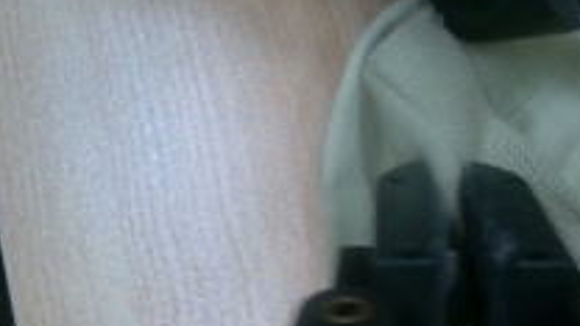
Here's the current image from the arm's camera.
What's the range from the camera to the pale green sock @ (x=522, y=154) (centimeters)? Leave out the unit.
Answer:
9.9
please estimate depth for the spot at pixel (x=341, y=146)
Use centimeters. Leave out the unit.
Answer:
10.3
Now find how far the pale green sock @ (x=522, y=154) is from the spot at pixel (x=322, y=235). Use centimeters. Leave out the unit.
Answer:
4.3
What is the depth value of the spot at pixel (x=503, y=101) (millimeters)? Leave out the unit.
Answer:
103
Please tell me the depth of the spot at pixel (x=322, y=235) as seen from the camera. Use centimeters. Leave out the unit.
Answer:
12.1
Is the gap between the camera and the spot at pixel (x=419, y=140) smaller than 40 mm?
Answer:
No
